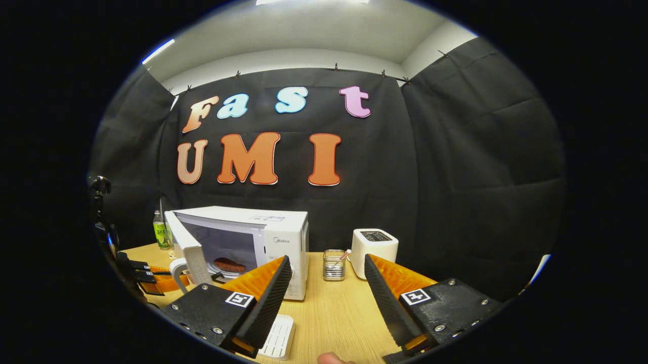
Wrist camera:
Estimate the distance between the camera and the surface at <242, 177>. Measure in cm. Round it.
From where the picture was taken, the surface at <242, 177> is about 72 centimeters away.
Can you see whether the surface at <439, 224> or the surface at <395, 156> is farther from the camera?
Of the surface at <439, 224> and the surface at <395, 156>, the more distant from the viewpoint is the surface at <395, 156>.
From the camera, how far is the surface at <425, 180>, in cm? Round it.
As far as I can tell, the surface at <425, 180> is 76 centimeters from the camera.
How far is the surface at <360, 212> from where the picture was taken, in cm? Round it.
Seen from the camera, the surface at <360, 212> lies at a depth of 77 centimeters.
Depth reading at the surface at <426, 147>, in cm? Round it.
Measured from the camera, the surface at <426, 147> is 76 centimeters away.
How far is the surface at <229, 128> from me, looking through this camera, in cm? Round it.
The image puts the surface at <229, 128> at a depth of 73 centimeters.
